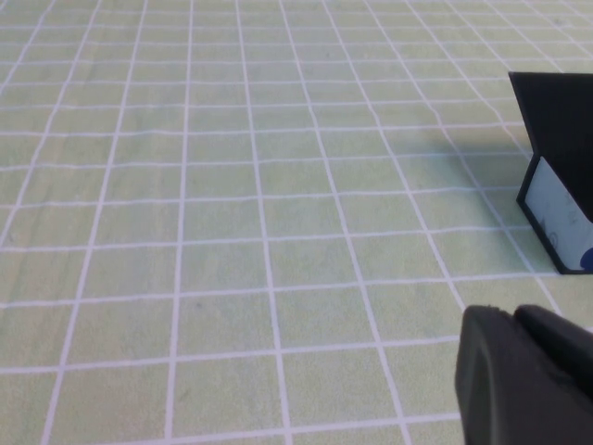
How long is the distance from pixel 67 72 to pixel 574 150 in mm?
394

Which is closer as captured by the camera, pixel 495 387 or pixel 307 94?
pixel 495 387

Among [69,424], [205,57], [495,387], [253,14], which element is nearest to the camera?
[495,387]

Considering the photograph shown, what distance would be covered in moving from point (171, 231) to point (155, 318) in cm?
6.6

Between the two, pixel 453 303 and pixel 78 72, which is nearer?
pixel 453 303

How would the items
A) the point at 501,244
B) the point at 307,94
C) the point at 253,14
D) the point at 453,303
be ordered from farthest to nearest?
1. the point at 253,14
2. the point at 307,94
3. the point at 501,244
4. the point at 453,303

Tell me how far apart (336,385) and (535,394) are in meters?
0.18

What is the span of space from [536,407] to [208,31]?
1.783ft

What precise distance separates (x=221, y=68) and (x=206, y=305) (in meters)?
0.28

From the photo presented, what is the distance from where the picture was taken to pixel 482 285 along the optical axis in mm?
301

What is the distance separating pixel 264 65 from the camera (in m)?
0.50

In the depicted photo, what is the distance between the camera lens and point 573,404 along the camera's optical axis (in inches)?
2.93

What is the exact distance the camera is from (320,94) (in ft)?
1.52

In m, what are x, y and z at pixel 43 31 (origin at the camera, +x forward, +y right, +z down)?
(0.542, -0.240, -0.192)

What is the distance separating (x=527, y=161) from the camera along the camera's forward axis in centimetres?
39.4

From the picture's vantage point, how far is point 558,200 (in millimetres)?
315

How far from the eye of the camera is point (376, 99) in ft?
1.51

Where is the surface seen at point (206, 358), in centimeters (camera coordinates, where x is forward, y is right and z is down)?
(26.0, -4.0, 5.9)

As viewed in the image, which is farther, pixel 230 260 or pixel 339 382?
pixel 230 260

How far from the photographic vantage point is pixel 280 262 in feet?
1.02

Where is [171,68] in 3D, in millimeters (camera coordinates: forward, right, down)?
(492, -106, -142)

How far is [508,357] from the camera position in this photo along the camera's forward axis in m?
0.09

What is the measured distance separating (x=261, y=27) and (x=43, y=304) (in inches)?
15.26
